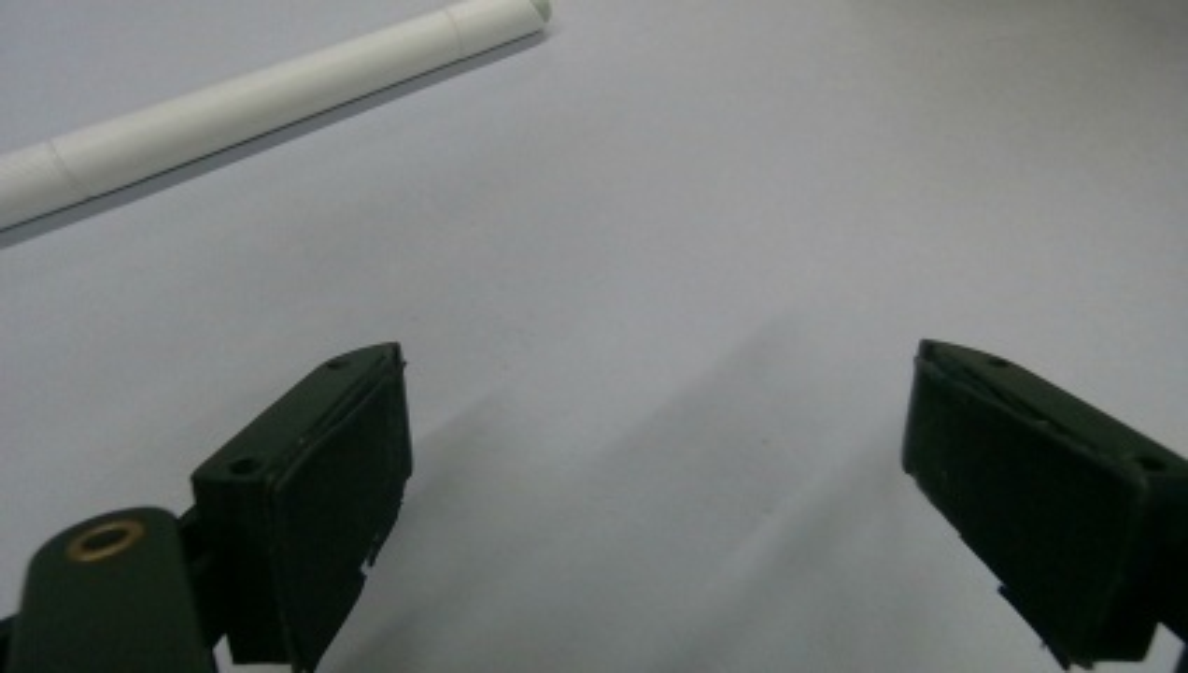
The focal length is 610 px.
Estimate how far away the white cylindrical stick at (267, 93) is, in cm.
14.0
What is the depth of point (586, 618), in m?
0.107
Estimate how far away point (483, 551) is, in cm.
11.0
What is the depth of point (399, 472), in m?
0.088
